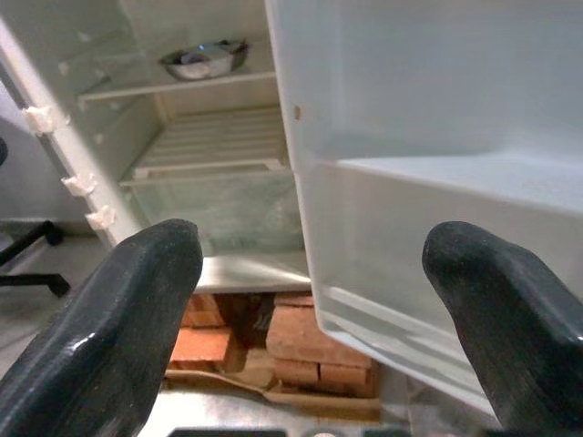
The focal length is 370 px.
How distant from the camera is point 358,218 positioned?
0.448 m

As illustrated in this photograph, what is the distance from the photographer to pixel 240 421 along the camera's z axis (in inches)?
31.80

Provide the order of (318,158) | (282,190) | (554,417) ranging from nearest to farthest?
(554,417) < (318,158) < (282,190)

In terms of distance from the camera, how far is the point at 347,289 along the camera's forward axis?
53.8 centimetres

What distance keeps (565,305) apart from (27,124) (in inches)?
27.54

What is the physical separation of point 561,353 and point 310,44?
0.336 meters

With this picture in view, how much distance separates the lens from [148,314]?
0.069m

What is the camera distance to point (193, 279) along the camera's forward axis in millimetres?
99

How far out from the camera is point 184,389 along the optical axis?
877 mm

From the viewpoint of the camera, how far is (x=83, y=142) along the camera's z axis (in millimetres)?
637

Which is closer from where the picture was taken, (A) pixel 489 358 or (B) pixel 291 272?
(A) pixel 489 358

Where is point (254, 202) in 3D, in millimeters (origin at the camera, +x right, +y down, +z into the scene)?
(-80, -30, 745)

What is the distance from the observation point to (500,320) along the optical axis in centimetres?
7.2

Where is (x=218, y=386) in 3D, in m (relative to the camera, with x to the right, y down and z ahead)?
(-0.179, 0.397, 0.869)

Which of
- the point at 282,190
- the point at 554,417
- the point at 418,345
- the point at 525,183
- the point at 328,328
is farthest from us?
the point at 282,190

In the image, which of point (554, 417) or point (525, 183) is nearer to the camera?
point (554, 417)

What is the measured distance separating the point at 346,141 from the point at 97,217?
506mm

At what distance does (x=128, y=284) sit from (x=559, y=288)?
0.246ft

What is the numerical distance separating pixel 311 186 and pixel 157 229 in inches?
14.28

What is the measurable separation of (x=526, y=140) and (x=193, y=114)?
2.422ft

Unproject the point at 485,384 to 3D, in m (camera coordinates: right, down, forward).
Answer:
(0.041, 0.036, 0.079)

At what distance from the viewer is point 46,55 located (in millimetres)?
567

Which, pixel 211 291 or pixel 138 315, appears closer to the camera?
pixel 138 315
